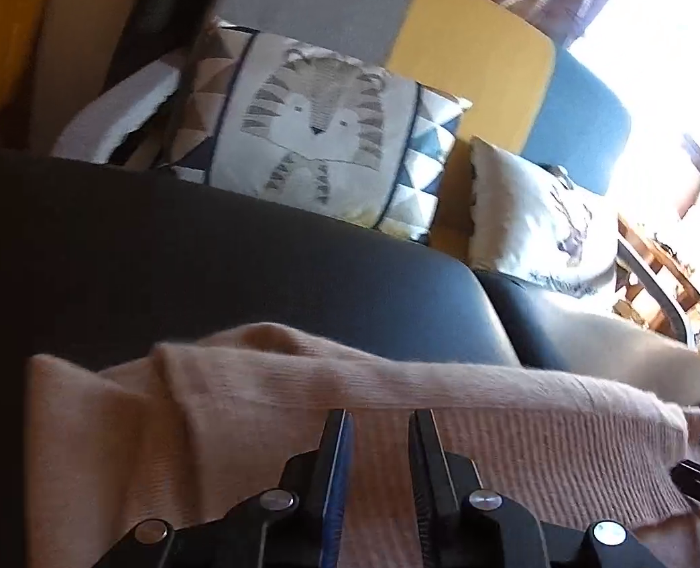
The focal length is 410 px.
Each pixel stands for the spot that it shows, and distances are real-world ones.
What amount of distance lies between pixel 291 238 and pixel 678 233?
1579 millimetres

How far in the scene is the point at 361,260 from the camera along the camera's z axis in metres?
0.325

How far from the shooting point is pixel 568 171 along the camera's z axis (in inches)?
37.03

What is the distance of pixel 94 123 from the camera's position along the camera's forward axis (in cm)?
38.5

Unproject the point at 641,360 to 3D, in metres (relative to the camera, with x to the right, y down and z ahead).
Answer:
(0.361, 0.090, 0.414)

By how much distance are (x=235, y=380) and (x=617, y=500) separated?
191 millimetres

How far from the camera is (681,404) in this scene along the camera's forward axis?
381 millimetres

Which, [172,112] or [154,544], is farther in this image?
[172,112]

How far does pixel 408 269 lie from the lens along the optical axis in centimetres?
34.2

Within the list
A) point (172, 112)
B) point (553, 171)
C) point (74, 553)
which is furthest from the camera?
point (553, 171)

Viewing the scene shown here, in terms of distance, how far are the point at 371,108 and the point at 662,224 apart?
1276mm

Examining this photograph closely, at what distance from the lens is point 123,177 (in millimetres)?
293

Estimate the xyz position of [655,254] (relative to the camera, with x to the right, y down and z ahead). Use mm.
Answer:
(1055, -120, 1151)

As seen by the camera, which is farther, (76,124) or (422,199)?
(422,199)

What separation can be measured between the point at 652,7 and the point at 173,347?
1.746m

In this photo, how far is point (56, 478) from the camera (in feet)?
0.344

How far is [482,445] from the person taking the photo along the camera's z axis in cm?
15.6

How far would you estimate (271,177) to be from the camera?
680 millimetres

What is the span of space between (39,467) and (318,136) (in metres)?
0.654

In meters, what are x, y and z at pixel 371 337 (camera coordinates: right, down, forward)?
(0.014, 0.035, 0.263)

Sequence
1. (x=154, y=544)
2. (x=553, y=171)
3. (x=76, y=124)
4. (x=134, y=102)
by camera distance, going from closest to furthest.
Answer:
(x=154, y=544) < (x=76, y=124) < (x=134, y=102) < (x=553, y=171)

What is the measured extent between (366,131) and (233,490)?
26.31 inches

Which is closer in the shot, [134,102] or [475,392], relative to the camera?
[475,392]
